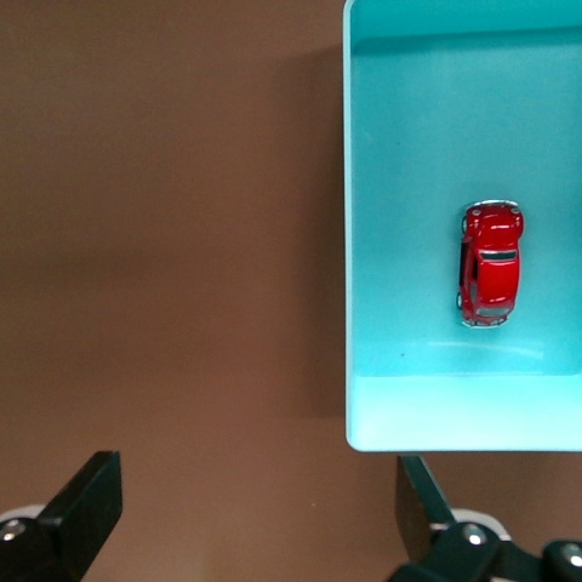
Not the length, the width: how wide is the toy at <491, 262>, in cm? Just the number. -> 4.6
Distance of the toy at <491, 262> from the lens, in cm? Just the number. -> 38.5
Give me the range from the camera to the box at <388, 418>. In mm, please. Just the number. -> 402
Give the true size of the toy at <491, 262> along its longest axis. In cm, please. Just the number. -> 11.0
